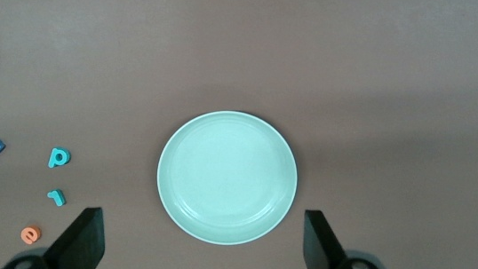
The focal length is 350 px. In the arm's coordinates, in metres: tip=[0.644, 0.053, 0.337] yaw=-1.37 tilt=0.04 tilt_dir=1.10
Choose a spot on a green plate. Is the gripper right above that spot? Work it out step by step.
Green plate: at (227, 178)
Spot straight below the gripper: (227, 115)
Gap right in the image ≈ -0.002 m
Gap up in the image ≈ -0.096 m
Image right, in the arm's axes = (cos(yaw), sin(yaw)) = (cos(-1.37), sin(-1.37)) = (0.199, -0.980)
Image up, in the arm's axes = (-sin(yaw), cos(yaw)) = (0.980, 0.199)
Move = gap right · image right + gap up · image up = -0.002 · (0.199, -0.980) + (-0.096) · (0.980, 0.199) = (-0.094, -0.017) m
New position = tip + move = (0.644, 0.053) + (-0.094, -0.017) = (0.550, 0.036) m
Length of the move = √((-0.094)² + (-0.017)²) = 0.096 m
Lined up (within 0.02 m)? 0.096 ≥ 0.02, so no
